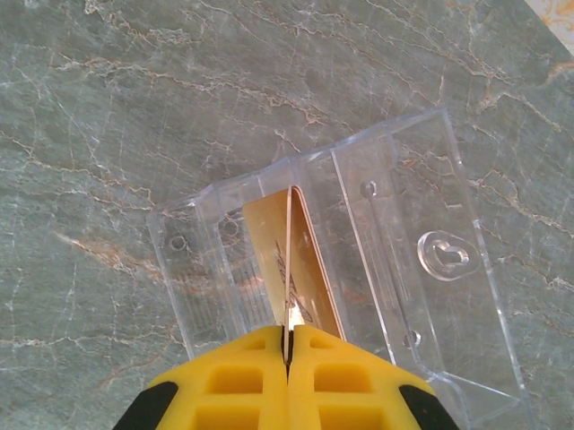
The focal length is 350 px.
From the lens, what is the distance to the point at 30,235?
162mm

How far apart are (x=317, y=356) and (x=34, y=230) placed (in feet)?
0.503

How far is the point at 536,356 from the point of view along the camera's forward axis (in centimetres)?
24.2

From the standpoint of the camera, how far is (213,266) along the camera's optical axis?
18.4 cm

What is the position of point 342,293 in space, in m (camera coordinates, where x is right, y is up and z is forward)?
(0.035, -0.045, 0.205)

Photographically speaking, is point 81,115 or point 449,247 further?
point 449,247

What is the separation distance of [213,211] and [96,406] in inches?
4.25

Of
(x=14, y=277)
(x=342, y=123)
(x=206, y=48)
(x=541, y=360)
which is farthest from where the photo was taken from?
(x=541, y=360)

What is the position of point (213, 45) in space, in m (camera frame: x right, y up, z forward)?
(-0.037, 0.093, 0.191)

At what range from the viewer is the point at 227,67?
19.2 centimetres

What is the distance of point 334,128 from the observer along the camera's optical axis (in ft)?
0.683

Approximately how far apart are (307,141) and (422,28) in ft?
0.380

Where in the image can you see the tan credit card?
[294, 260]

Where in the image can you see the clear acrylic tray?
[430, 224]

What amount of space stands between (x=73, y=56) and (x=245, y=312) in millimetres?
154

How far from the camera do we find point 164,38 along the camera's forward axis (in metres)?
0.184

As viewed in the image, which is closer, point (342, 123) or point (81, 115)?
point (81, 115)

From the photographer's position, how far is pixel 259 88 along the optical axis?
7.74 inches

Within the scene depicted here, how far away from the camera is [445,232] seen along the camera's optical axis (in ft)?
0.743
